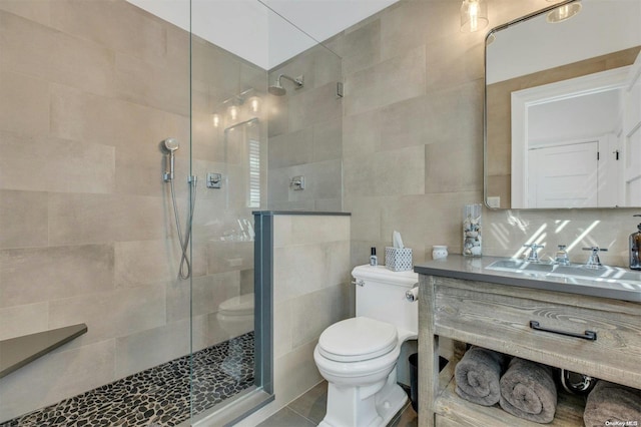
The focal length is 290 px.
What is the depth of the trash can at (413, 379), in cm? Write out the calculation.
Endpoints: (414, 352), (415, 411)
Physical size ≈ 31.6 cm
Apparent size = √((415 − 414)² + (411 − 352)²) = 59 px
Distance = focal length × physical size ÷ apparent size = 290 × 31.6 ÷ 59 = 155.3 cm
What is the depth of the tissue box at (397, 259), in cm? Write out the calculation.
Endpoints: (384, 259), (412, 259)
Physical size ≈ 17.1 cm
Apparent size = 412 − 384 = 28 px
Distance = focal length × physical size ÷ apparent size = 290 × 17.1 ÷ 28 = 177.1 cm
